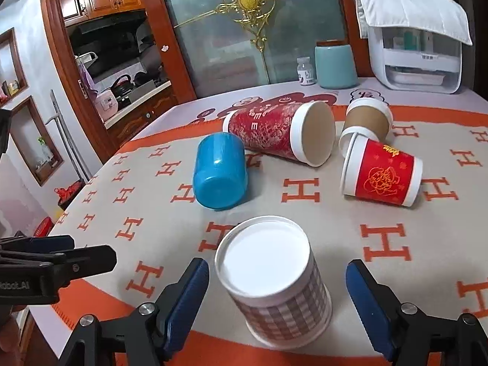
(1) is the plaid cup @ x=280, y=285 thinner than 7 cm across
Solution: yes
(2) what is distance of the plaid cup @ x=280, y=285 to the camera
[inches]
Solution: 4.2
